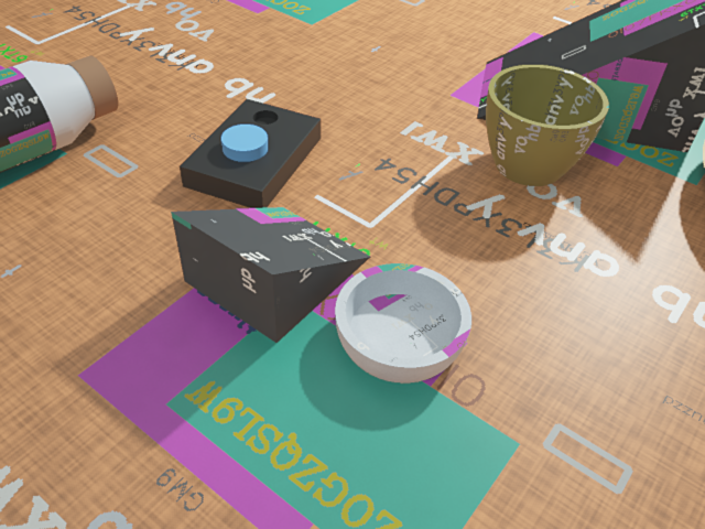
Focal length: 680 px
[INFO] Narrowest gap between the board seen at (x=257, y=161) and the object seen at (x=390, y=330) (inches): 2.7
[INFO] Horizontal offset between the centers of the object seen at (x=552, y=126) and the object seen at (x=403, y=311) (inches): 5.4
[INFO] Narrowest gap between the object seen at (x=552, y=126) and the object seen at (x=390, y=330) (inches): 3.4
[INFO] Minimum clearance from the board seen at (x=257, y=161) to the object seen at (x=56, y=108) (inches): 2.1
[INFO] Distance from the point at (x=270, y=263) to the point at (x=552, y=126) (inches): 5.9
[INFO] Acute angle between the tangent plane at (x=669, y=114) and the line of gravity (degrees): 0
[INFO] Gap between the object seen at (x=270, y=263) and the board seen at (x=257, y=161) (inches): 0.2
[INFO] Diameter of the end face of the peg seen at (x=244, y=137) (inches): 0.9
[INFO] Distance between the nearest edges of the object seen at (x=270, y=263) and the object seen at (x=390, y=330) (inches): 0.4
